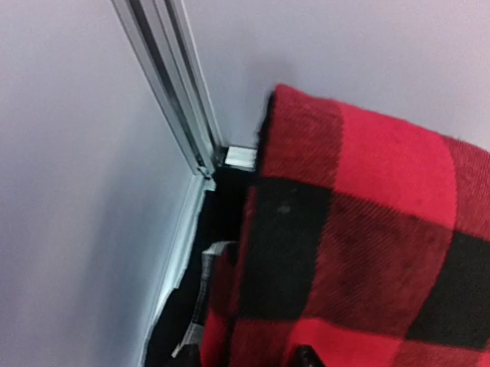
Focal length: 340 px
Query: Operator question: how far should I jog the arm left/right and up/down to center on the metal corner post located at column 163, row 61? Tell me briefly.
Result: 5.9 cm left and 7.3 cm up.
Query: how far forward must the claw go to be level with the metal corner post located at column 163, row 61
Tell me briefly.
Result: 18.0 cm more.
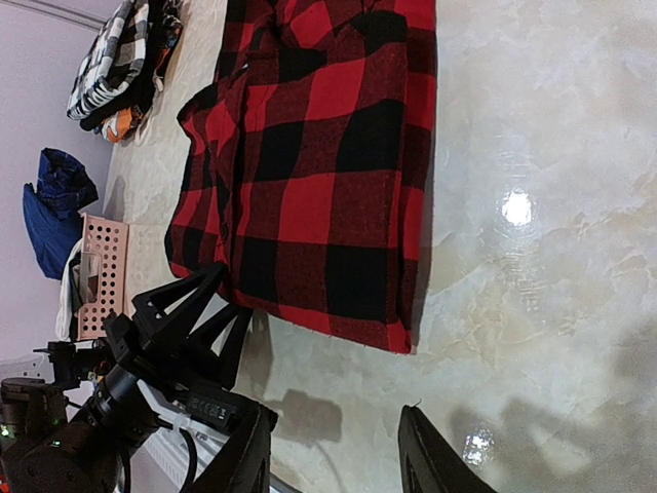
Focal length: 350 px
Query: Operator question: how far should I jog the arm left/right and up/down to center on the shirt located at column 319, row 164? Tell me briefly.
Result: 0.7 cm left and 4.4 cm up.
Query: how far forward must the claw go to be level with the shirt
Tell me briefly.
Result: 14.8 cm more.
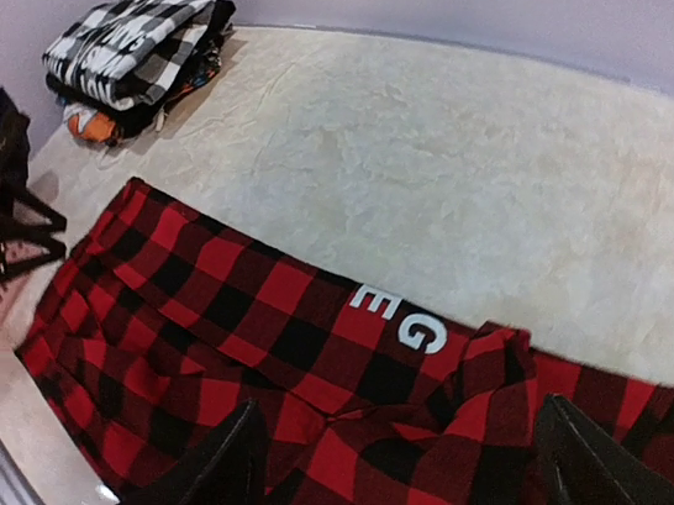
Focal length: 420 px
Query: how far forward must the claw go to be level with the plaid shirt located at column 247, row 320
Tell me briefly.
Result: 19.7 cm more.
